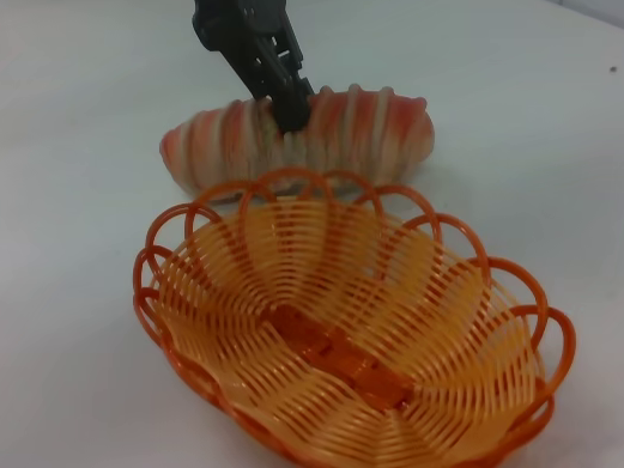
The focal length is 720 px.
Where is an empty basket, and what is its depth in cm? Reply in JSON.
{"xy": [273, 290], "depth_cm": 32.3}
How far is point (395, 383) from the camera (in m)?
0.277
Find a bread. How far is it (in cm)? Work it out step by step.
Location: (374, 127)
Edges: (159, 148), (433, 131)
Size in the image = √((433 - 159)² + (148 - 131)²) = 275 px
True size ≈ 14.5 cm
Depth = focal length × true size / size in the image = 720 × 14.5 / 275 = 38.0 cm
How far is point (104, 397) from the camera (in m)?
0.298
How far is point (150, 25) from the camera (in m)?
0.661
